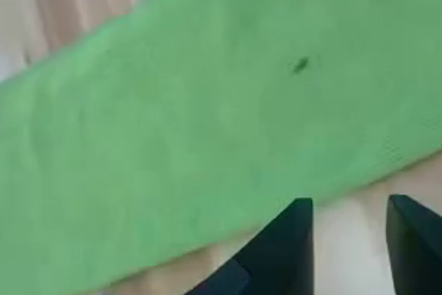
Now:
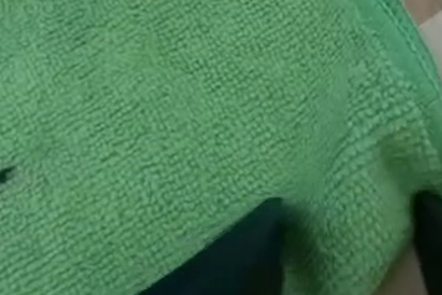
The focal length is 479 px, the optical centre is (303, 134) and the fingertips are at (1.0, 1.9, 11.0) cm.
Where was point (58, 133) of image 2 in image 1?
[335, 41]
